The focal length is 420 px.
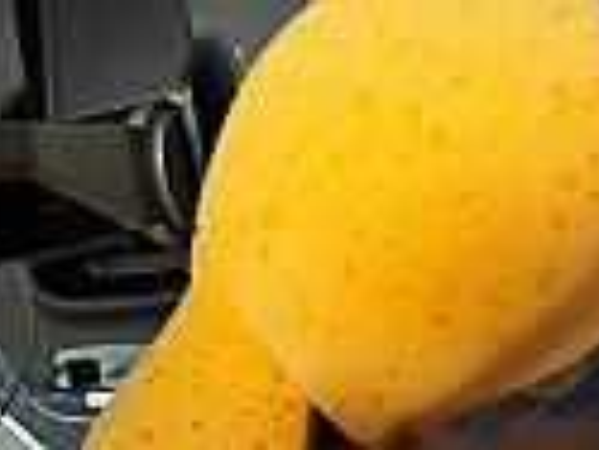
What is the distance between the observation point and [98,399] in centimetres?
40.1

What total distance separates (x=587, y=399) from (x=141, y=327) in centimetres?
69.0

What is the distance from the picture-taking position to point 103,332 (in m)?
0.41

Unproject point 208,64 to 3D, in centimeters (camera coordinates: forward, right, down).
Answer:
(36.7, -8.1, -14.2)

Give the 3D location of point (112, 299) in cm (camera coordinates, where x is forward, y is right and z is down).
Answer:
(38.2, -17.5, 7.0)

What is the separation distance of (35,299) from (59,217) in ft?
0.75

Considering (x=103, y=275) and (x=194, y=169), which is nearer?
(x=194, y=169)

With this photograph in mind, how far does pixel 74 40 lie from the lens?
1.409 ft

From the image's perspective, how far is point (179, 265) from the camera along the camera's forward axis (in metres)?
0.42

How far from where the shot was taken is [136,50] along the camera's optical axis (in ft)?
1.36

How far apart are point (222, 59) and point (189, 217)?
14.8 centimetres

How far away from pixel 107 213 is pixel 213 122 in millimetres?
132

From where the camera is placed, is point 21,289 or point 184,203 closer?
point 184,203

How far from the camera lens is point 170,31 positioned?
406 mm

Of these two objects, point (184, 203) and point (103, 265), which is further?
point (103, 265)

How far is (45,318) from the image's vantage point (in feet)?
1.39

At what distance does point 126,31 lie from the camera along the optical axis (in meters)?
0.42

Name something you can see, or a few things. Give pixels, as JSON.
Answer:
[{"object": "sponge", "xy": [424, 217]}]
